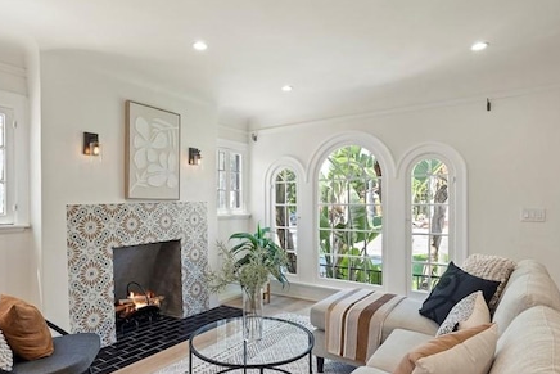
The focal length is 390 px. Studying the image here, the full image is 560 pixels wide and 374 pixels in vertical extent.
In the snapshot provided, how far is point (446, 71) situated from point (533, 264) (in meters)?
2.01

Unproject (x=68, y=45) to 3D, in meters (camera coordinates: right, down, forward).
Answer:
(-1.64, -1.09, 2.98)

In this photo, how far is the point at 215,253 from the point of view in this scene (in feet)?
15.6

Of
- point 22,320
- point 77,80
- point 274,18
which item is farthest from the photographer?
point 77,80

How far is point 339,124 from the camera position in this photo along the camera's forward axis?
4.93m

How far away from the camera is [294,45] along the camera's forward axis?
315 cm

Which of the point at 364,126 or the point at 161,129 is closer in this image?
the point at 161,129

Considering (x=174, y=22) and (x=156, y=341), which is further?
(x=156, y=341)

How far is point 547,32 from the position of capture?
3.01m

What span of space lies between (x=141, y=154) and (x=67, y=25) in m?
1.39

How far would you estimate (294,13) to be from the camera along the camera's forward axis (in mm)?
2605

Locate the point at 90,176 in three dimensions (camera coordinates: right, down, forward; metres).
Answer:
(-1.69, -0.09, 3.37)

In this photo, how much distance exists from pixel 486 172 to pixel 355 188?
1.43m

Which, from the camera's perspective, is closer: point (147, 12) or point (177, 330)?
point (147, 12)

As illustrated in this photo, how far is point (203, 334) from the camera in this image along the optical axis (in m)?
2.71

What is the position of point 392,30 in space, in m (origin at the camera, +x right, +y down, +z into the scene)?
(0.81, -1.13, 2.92)

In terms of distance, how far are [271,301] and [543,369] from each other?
4.15 meters

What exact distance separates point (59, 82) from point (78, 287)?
172 centimetres

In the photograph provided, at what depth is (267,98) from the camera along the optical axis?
4.67 meters

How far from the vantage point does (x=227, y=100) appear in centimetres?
470

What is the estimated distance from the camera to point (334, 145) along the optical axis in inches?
197

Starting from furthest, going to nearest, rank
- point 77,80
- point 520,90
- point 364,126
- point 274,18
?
point 364,126, point 520,90, point 77,80, point 274,18

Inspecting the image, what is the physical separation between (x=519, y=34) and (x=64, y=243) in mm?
3918
